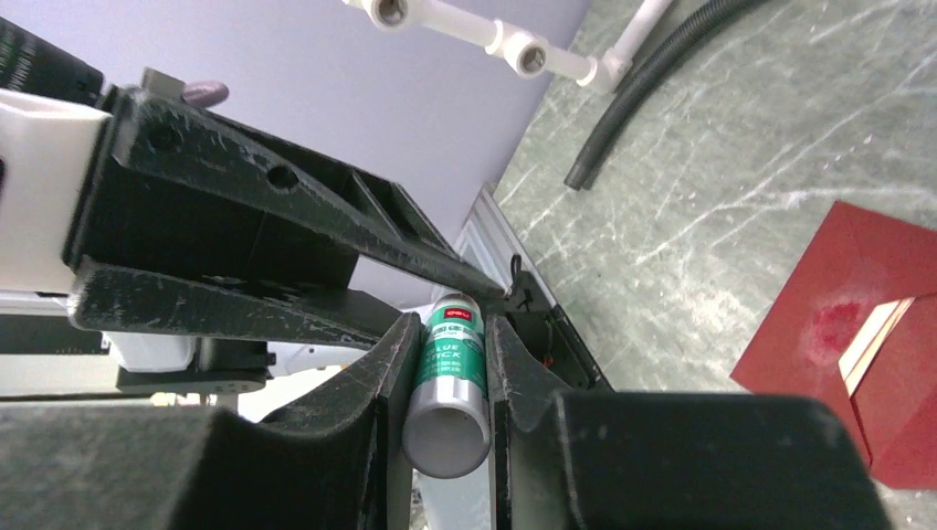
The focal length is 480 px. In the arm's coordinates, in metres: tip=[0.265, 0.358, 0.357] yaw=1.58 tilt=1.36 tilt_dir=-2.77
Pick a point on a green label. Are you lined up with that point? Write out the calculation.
Green label: at (453, 350)
Where the gripper would land if it went straight down: (458, 322)
Offset right in the picture ≈ 0.019 m
Offset up in the picture ≈ -0.011 m
Picture right, in the arm's axes = (cos(yaw), sin(yaw)) = (cos(1.58), sin(1.58)) = (-0.009, 1.000)
Picture up, in the arm's axes = (-sin(yaw), cos(yaw)) = (-1.000, -0.009)
Move = offset right × picture right + offset up × picture up = 0.019 × (-0.009, 1.000) + (-0.011) × (-1.000, -0.009) = (0.011, 0.019) m
New position = tip + move = (0.265, 0.358) + (0.011, 0.019) = (0.276, 0.377) m
Distance to move = √(0.011² + 0.019²) = 0.022 m
Lined up (within 0.02 m)? 0.022 ≥ 0.02, so no
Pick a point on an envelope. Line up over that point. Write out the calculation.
Envelope: at (866, 267)
Where the gripper would land if it went straight down: (458, 322)
Offset right in the picture ≈ -0.009 m (measured parallel to the ground, though from here the point appears right of the landing spot)
Offset up in the picture ≈ 0.068 m
Picture right, in the arm's axes = (cos(yaw), sin(yaw)) = (cos(1.58), sin(1.58)) = (-0.009, 1.000)
Picture up, in the arm's axes = (-sin(yaw), cos(yaw)) = (-1.000, -0.009)
Move = offset right × picture right + offset up × picture up = -0.009 × (-0.009, 1.000) + 0.068 × (-1.000, -0.009) = (-0.068, -0.010) m
New position = tip + move = (0.265, 0.358) + (-0.068, -0.010) = (0.197, 0.348) m
Distance to move = √((-0.068)² + (-0.010)²) = 0.069 m
Lined up already (within 0.02 m)? 0.069 ≥ 0.02, so no
